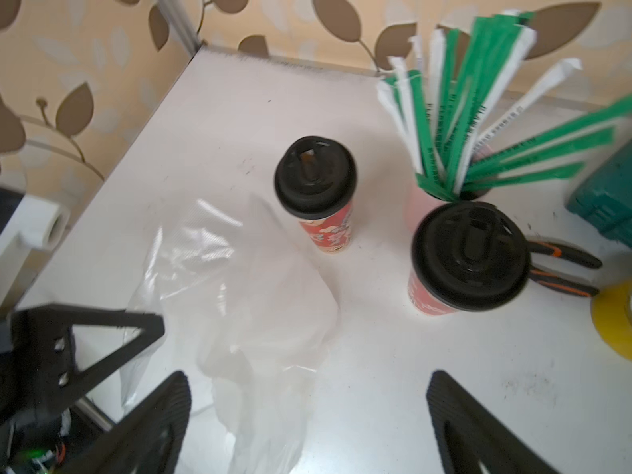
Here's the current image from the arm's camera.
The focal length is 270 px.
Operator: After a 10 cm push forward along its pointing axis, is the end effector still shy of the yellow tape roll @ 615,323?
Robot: Yes
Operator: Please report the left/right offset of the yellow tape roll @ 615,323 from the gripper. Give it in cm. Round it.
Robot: Right 34 cm
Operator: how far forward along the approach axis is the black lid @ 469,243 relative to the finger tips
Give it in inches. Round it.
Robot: Around 5 in
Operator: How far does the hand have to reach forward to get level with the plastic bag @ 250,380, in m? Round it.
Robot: Around 0.19 m
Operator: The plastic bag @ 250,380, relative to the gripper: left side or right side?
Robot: Left
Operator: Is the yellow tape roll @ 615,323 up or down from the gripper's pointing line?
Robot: Down
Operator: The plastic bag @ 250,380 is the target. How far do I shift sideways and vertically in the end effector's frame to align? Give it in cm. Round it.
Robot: Left 8 cm, down 26 cm
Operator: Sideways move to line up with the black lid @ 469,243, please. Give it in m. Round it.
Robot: Right 0.13 m
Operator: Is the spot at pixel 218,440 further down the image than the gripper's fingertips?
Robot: Yes
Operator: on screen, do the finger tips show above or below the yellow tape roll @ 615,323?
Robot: Below
